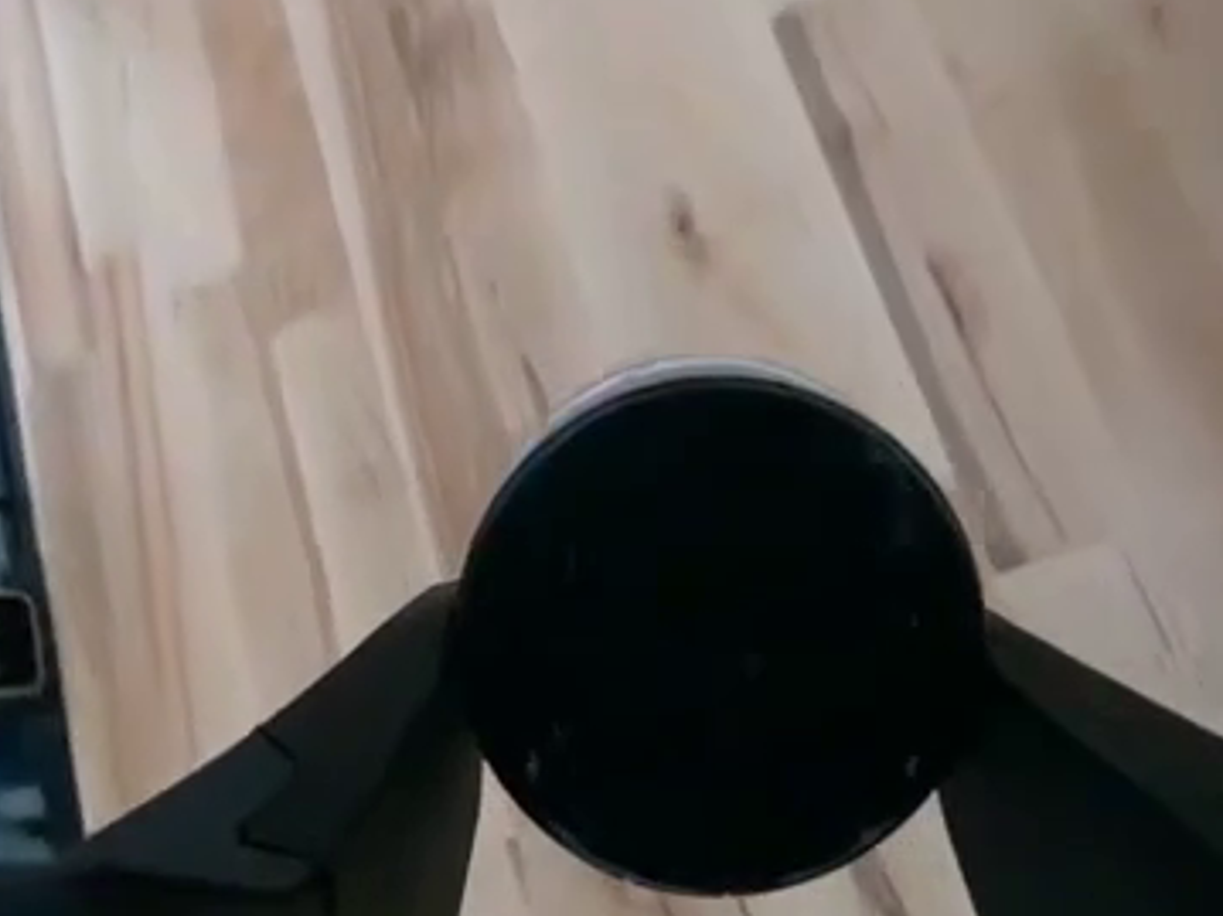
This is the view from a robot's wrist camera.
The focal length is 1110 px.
will need to grip the round dark lid, how wide is it
Give it in centimeters.
=> 4.3 centimeters
Depth estimate for the round dark lid, please. Give it in centimeters.
=> 9.0 centimeters
